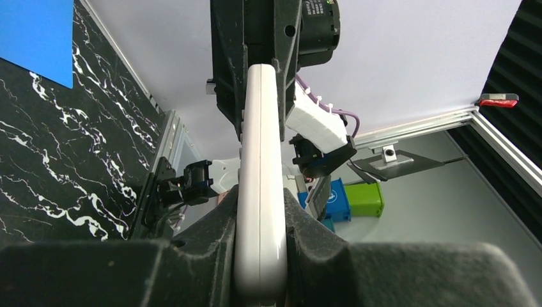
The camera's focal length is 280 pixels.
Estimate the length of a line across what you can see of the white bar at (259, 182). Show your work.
Physical size ~ 1.5 cm
Edge pixels: (239, 182), (282, 182)
Size in pixels = 282 - 239 = 43 px
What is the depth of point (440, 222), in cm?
273.1
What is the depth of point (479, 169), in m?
2.978
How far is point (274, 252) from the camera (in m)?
0.082
